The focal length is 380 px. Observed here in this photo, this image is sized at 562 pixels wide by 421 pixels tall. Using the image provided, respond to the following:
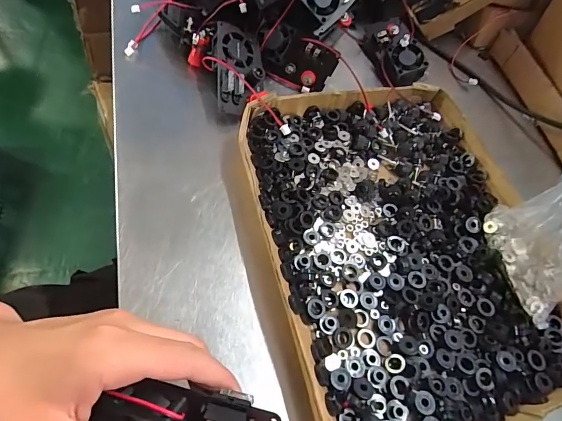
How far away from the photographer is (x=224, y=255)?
313mm

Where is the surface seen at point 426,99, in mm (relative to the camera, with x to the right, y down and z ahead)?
(159, -121, 415)

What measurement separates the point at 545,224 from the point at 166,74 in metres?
0.387

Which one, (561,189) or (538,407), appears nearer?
(538,407)

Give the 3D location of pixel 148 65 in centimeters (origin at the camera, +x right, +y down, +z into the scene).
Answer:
(-14.4, -15.9, 41.2)

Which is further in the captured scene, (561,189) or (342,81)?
(342,81)

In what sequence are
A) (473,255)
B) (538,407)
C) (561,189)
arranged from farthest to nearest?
(473,255)
(561,189)
(538,407)

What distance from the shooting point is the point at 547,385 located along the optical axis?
290 mm

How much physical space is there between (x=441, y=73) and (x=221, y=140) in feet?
0.993

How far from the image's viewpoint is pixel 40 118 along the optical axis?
1.332 metres

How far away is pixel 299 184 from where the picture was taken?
1.140 ft

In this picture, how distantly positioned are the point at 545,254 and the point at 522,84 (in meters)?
0.267

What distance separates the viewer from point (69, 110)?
1.342 m

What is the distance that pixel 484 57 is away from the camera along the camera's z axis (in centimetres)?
50.5

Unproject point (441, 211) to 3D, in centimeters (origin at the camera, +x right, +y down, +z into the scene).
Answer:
(15.0, 0.1, 35.7)

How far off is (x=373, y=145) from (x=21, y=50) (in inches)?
61.03

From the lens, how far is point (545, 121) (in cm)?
44.2

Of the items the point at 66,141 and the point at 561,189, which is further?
the point at 66,141

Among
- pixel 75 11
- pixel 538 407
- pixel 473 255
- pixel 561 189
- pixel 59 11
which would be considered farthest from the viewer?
pixel 59 11

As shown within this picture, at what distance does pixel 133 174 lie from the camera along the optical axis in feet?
1.108

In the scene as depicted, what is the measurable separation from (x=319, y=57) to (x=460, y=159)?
0.591ft

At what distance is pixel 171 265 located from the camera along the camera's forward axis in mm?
302

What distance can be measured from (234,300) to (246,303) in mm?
10
